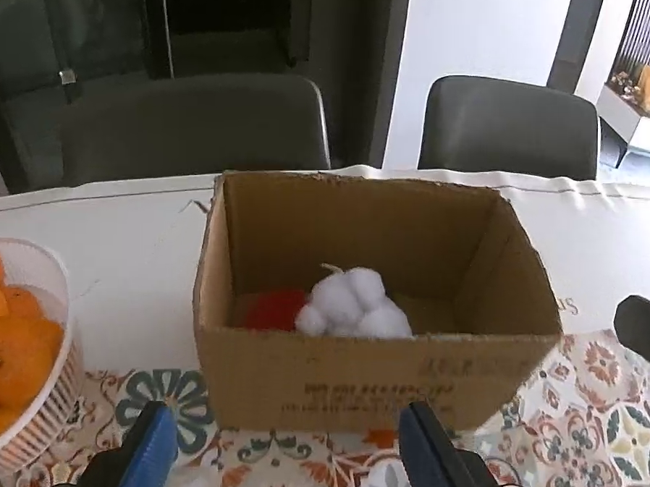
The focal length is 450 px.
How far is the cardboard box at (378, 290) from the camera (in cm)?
35.6
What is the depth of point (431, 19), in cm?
113.2
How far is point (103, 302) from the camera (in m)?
0.447
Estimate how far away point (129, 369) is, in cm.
39.6
